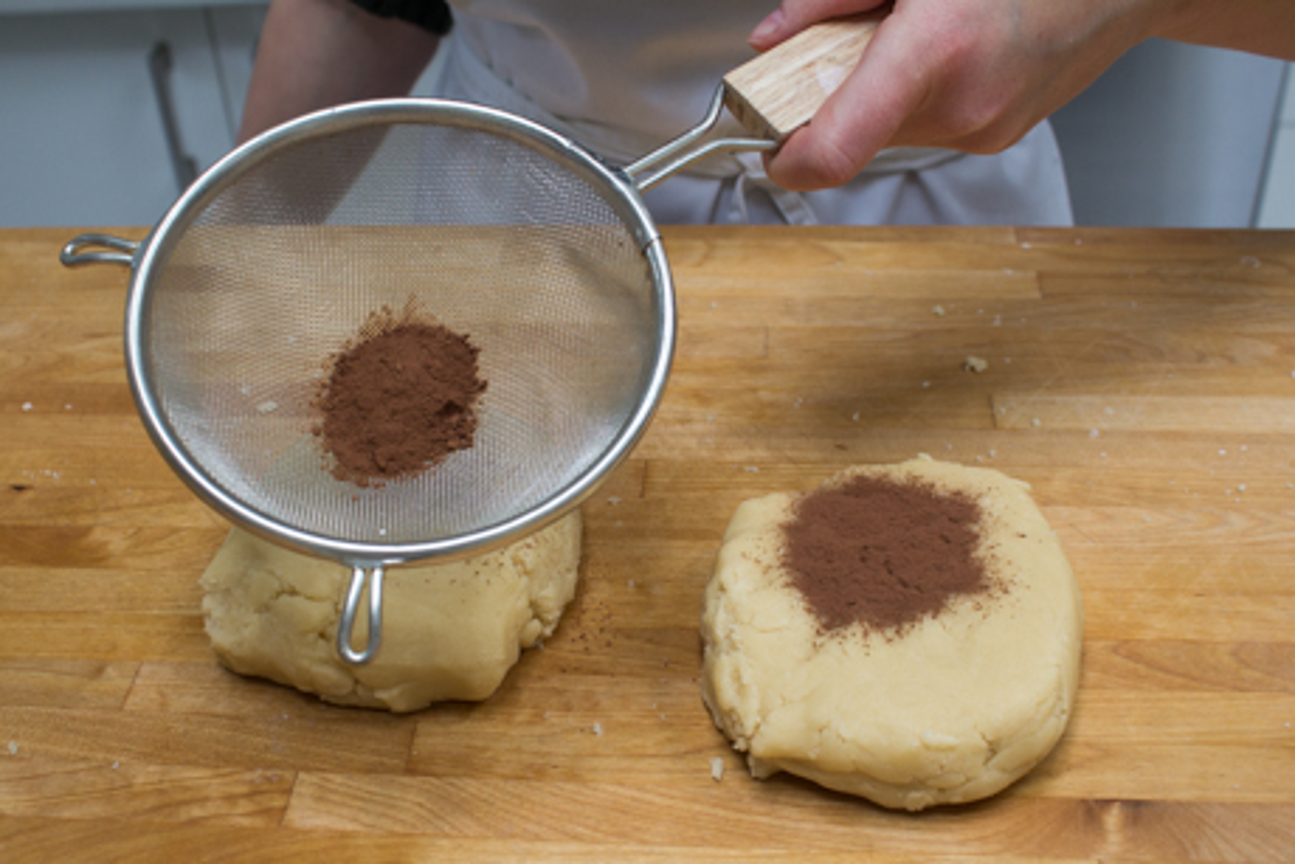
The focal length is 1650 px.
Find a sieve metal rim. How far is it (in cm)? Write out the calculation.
Position in the image: (350, 122)
Endpoints: (130, 358), (671, 280)
Apparent size = sqrt((671 - 130)**2 + (358 - 280)**2) = 547 px
Physical size ~ 20.4 cm
Depth = focal length * physical size / apparent size = 1650 * 20.4 / 547 = 61.5 cm
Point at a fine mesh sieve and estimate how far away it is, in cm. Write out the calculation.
Position in the image: (395, 251)
Endpoints: (130, 381), (772, 144)
Apparent size = sqrt((772 - 130)**2 + (381 - 144)**2) = 684 px
Physical size ~ 26.8 cm
Depth = focal length * physical size / apparent size = 1650 * 26.8 / 684 = 64.6 cm
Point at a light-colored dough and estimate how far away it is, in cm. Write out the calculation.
Position in the image: (905, 679)
Endpoints: (702, 676), (1079, 645)
Apparent size = sqrt((1079 - 702)**2 + (676 - 645)**2) = 378 px
Physical size ~ 13.6 cm
Depth = focal length * physical size / apparent size = 1650 * 13.6 / 378 = 59.4 cm
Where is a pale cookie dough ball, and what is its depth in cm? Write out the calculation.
Position in the image: (418, 617)
Endpoints: (206, 629), (570, 600)
Apparent size = sqrt((570 - 206)**2 + (629 - 600)**2) = 365 px
Physical size ~ 13.7 cm
Depth = focal length * physical size / apparent size = 1650 * 13.7 / 365 = 61.9 cm
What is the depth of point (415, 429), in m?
0.632
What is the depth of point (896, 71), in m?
0.596
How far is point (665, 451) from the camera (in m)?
0.718
